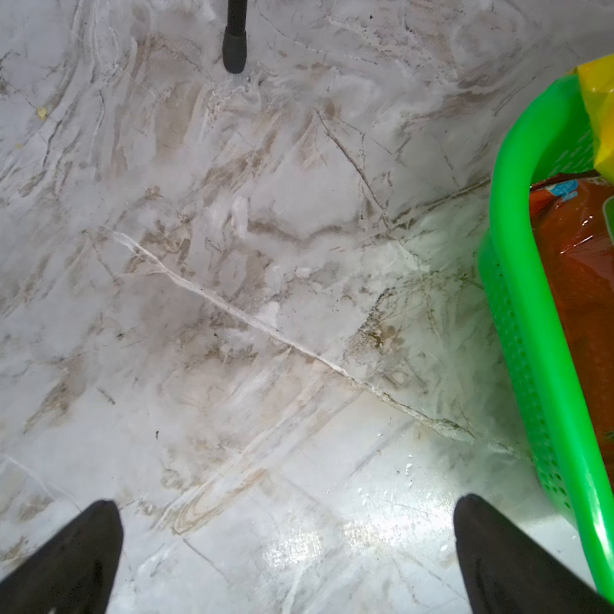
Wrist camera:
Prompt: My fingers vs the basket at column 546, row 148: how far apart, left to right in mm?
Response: right 121 millimetres

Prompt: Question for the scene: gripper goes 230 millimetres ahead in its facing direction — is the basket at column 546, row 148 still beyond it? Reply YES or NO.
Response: NO

